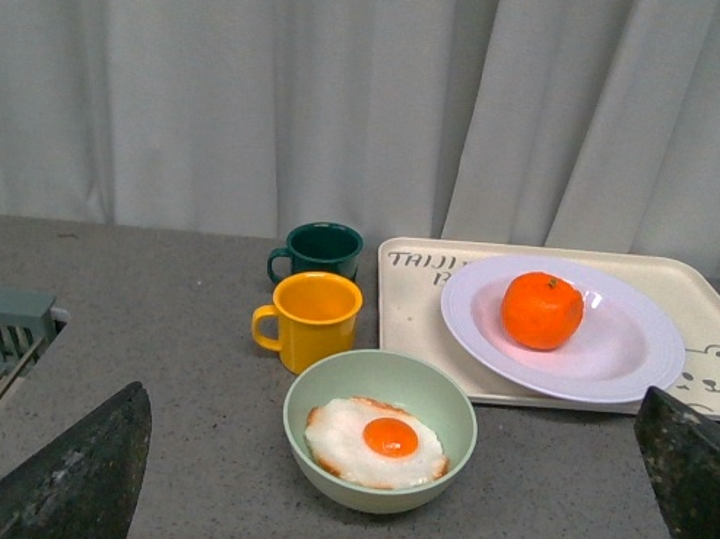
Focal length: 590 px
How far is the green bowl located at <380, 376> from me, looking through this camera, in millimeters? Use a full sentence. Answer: Along the camera's viewing axis, the green bowl located at <380, 376> is 465mm out.
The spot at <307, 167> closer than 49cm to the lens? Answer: Nope.
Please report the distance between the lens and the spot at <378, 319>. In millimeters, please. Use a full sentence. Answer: The depth of the spot at <378, 319> is 586mm.
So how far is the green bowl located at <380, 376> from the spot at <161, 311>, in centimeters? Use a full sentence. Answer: The green bowl located at <380, 376> and the spot at <161, 311> are 25.8cm apart.
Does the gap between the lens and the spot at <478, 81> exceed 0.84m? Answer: Nope.
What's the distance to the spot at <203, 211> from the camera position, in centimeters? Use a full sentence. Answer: The spot at <203, 211> has a depth from the camera of 72.8cm.
